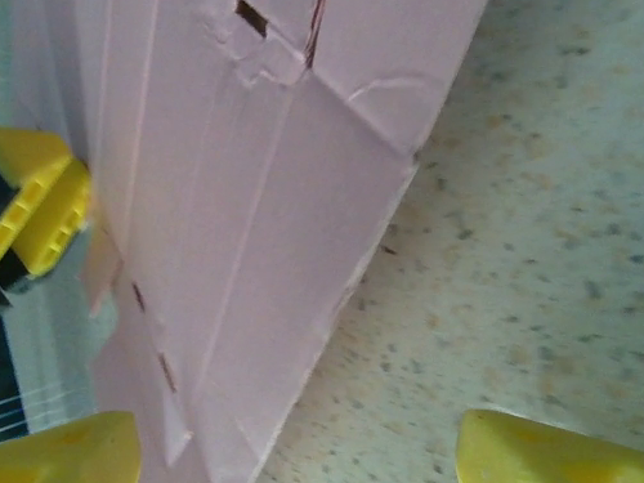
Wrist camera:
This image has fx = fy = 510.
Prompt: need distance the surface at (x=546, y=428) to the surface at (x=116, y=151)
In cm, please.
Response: Roughly 21.1 cm.

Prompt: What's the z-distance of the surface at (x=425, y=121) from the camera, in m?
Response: Roughly 0.106 m.

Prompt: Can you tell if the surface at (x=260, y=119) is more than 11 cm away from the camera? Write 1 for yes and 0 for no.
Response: 1

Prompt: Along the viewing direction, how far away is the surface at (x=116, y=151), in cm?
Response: Roughly 23.0 cm.

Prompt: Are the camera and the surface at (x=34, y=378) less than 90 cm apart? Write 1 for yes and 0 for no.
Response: 1

